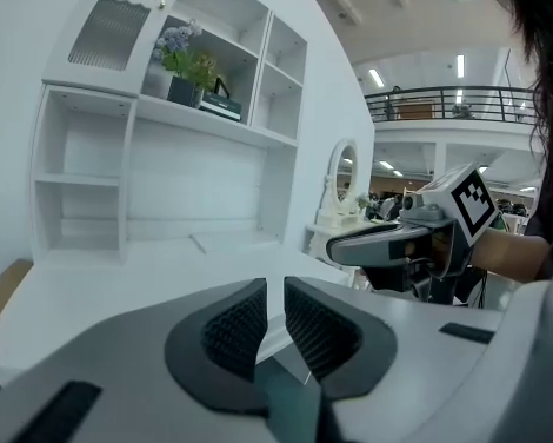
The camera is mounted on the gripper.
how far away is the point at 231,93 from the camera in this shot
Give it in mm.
I'd estimate 700 mm.

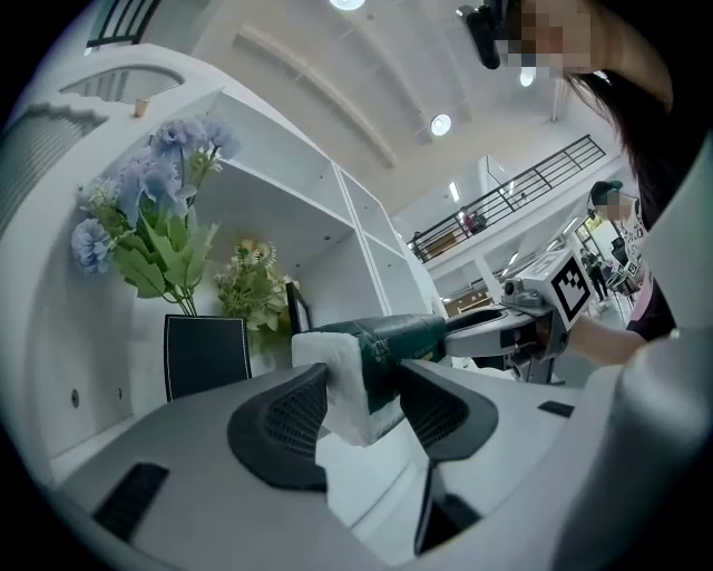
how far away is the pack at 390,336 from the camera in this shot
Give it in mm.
I'd estimate 101 mm.

